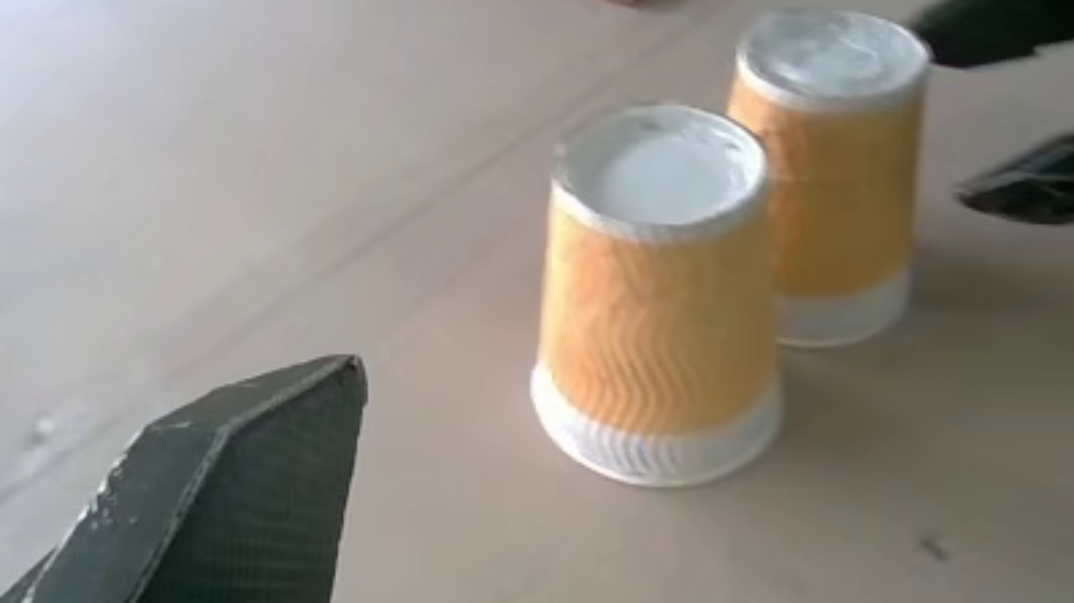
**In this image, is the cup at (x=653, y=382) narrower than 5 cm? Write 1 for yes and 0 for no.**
0

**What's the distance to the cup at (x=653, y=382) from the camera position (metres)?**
About 0.285 m.

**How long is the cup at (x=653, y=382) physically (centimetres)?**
Looks like 10.4 cm.

